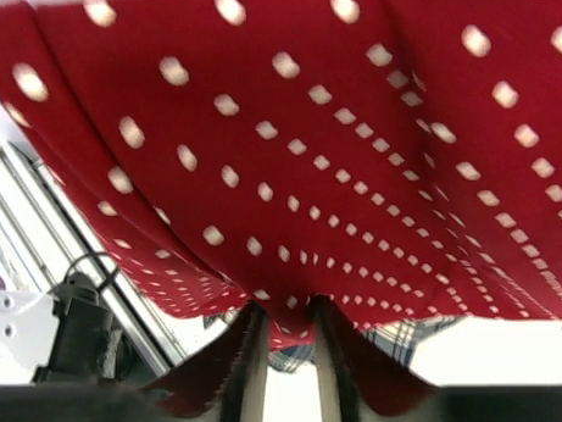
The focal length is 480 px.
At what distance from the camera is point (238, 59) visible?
83 millimetres

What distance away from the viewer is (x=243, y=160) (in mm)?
101

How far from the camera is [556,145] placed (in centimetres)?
10.2

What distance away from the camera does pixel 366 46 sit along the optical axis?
0.085 metres

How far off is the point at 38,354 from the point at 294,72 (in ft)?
1.036

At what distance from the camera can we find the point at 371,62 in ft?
0.289

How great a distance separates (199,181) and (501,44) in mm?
62

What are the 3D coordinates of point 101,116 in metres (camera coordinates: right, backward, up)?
(-0.030, -0.081, 0.016)

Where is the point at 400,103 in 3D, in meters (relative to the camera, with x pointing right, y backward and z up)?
(0.024, -0.097, 0.022)

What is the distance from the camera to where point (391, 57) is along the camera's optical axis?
87 millimetres

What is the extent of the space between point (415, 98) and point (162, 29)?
4.9cm

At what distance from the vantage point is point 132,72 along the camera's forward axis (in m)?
0.079

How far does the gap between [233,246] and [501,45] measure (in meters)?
0.070

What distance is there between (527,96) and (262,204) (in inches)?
2.35

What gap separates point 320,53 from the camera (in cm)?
8.4

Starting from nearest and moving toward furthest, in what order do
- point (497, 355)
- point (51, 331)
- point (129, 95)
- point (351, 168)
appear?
1. point (129, 95)
2. point (351, 168)
3. point (51, 331)
4. point (497, 355)

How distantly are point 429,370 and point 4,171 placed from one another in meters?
0.538

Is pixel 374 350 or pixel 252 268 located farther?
pixel 252 268

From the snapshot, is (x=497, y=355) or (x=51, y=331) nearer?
(x=51, y=331)

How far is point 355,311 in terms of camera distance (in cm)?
17.6

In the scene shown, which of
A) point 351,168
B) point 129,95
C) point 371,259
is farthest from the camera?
point 371,259

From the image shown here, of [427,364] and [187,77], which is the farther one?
[427,364]

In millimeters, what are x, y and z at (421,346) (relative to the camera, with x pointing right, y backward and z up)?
(135, -447, -131)
